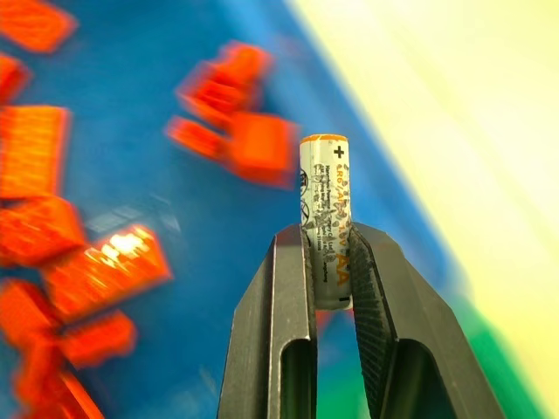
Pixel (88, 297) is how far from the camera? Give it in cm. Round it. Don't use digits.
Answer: Seventeen centimetres.
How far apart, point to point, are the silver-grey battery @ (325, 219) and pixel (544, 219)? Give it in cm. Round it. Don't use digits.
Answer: Nineteen centimetres.
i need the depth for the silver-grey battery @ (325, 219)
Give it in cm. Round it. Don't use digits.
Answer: Nine centimetres.
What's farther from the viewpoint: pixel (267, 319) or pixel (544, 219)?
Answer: Pixel (544, 219).
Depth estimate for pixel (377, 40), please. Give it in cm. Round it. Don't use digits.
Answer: Twenty-four centimetres.
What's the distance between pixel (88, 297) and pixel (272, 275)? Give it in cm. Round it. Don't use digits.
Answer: Fourteen centimetres.
